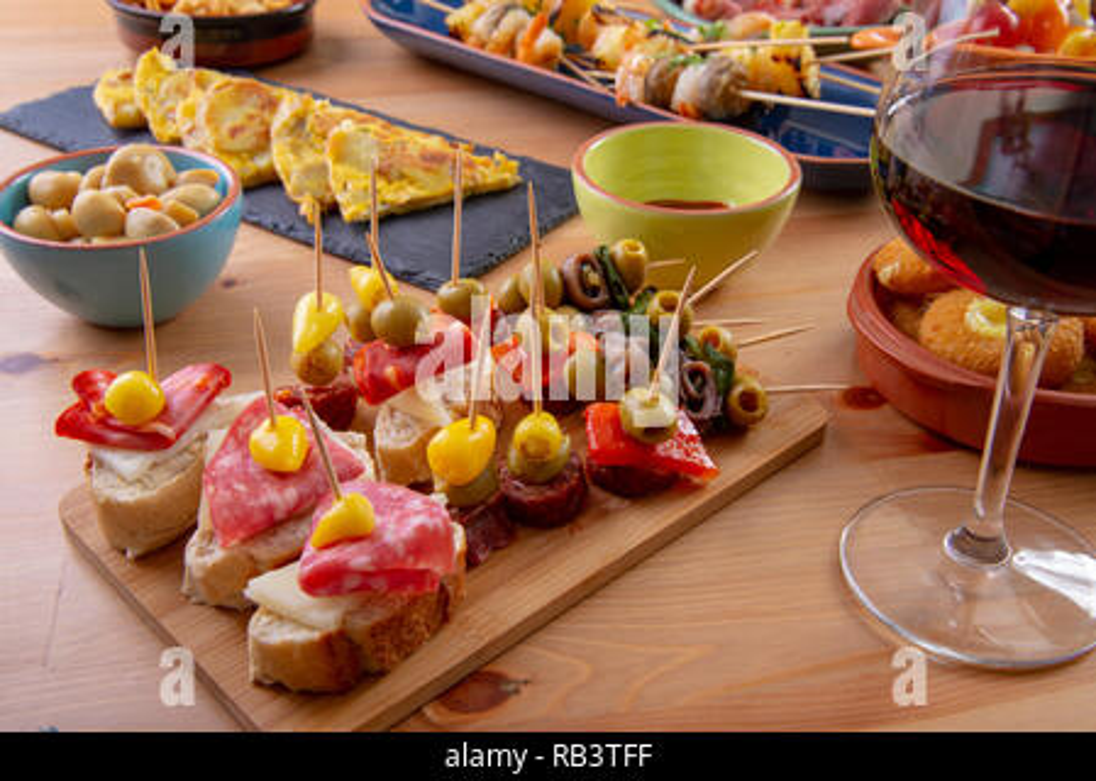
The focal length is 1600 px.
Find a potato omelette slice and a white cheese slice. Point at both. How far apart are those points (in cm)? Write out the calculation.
Potato omelette slice: pixel (406, 169), depth ≈ 60.6 cm
White cheese slice: pixel (152, 460), depth ≈ 42.9 cm
Offset in the image plane ≈ 11.5 cm
Depth offset = 60.6 - 42.9 = 17.7 cm
Total distance = √(offset in the image plane² + depth offset²) = √(11.5² + 17.7²) = 21.1 cm
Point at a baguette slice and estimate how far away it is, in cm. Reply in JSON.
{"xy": [340, 630], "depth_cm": 38.4}
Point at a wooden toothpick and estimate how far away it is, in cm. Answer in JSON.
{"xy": [535, 303], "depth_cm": 45.7}
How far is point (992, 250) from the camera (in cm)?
36.2
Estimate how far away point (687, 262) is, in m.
0.530
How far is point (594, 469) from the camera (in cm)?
44.8
